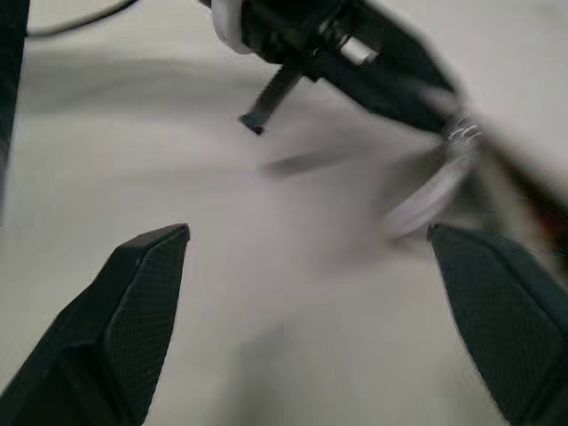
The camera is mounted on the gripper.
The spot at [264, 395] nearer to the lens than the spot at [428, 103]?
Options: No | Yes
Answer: Yes
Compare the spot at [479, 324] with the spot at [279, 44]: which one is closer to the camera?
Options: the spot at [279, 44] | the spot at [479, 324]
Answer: the spot at [479, 324]
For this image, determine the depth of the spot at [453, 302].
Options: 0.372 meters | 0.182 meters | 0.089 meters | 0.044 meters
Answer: 0.089 meters
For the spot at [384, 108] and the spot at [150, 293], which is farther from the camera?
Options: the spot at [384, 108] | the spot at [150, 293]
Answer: the spot at [384, 108]
